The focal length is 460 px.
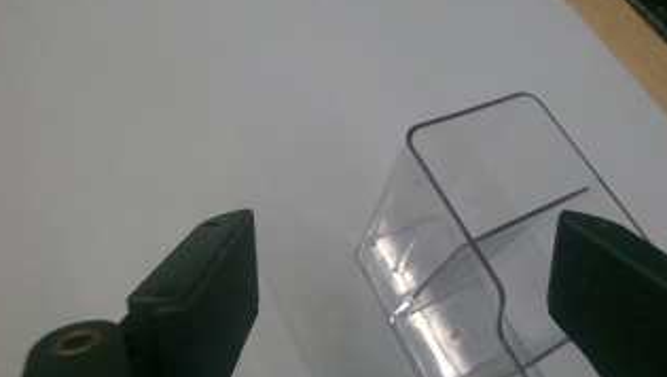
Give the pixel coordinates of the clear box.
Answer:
(477, 274)

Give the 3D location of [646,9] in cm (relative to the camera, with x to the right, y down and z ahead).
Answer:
(111.7, -63.8, 161.1)

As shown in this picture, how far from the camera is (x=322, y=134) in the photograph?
27.7 centimetres

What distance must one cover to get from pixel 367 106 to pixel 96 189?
0.527 ft

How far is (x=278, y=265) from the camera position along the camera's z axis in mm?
231

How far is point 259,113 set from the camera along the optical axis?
0.277 meters

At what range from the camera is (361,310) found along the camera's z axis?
22.6 centimetres

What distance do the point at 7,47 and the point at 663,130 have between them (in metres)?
0.434

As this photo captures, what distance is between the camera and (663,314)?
0.072m

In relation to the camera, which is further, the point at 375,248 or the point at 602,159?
the point at 602,159

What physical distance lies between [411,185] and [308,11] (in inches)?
8.36

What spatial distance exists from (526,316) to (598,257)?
169 millimetres

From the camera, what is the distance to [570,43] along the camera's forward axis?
0.361 m

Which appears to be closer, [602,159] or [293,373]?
[293,373]

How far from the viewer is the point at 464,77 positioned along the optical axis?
32.3 cm

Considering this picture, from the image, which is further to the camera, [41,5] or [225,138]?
[41,5]

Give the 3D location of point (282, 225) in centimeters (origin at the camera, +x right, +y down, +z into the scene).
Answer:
(-2.6, 2.0, 24.2)

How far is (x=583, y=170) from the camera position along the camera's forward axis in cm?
16.5
